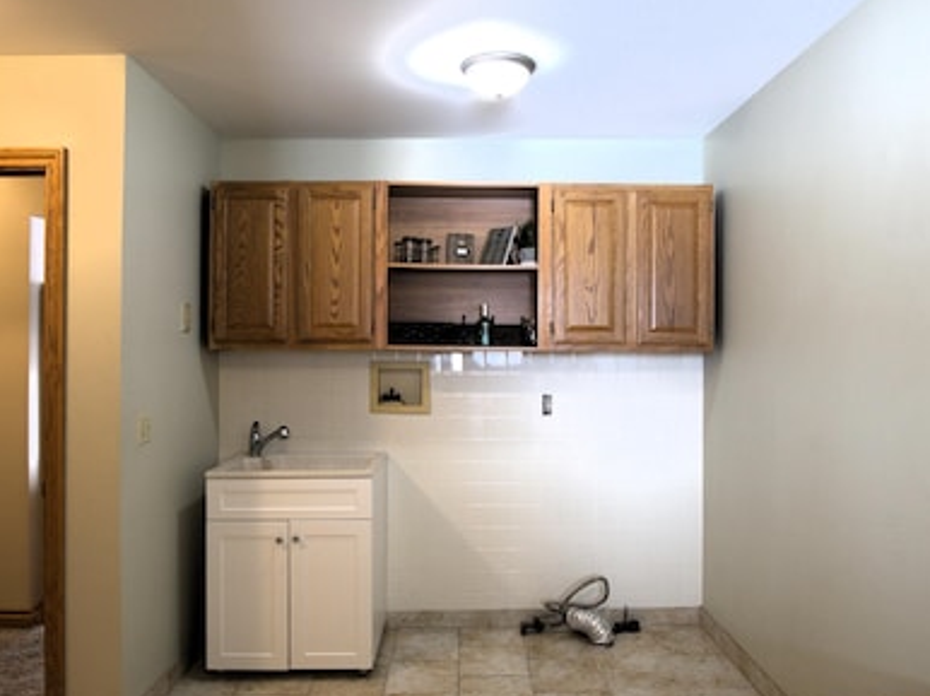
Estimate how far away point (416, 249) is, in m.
3.62
